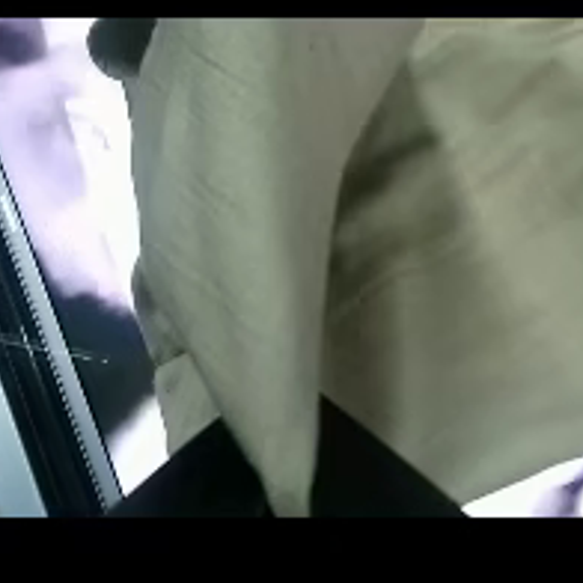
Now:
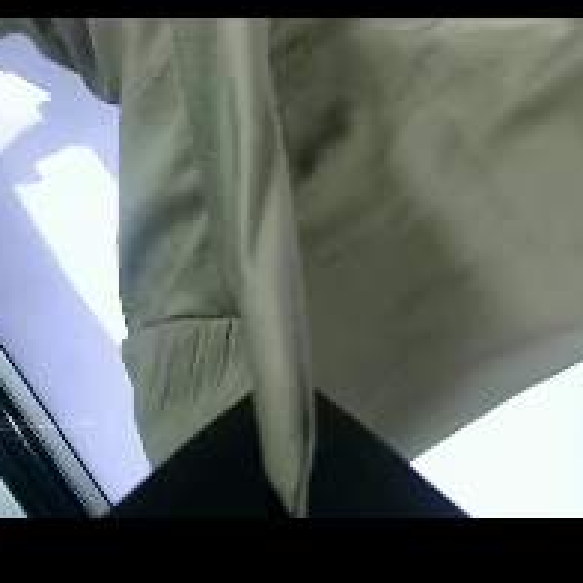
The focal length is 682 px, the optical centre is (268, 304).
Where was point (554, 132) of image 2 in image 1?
out of view
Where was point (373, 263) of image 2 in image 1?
[436, 279]
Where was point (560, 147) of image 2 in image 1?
out of view
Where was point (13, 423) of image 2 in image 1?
[29, 341]
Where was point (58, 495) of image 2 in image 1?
[55, 423]
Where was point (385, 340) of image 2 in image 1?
[427, 360]
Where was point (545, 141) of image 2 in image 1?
out of view
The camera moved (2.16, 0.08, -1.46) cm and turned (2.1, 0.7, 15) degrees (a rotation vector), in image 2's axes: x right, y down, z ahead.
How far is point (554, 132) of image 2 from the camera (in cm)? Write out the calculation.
Match in image 1: out of view, so can't triangulate
Estimated depth ≈ 38.0 cm
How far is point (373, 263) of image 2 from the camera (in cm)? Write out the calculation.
Match in image 1: (436, 279)
Lens distortion: small
With the camera's turn undone = (436, 279) rotated by (-2.1, -0.7, -15) degrees = (418, 262)
Parallax in x = 418 - 373 = 45 px
Pixels from centre = 418 - 268 = 150 px
Depth = (focal length × move right - pixels from centre × move ahead) / parallax = (682 × 2.16 - 150 × (-1.46)) / 45 = (1473.12 - (-219)) / 45 = 1692.12 / 45 = 37.6 cm
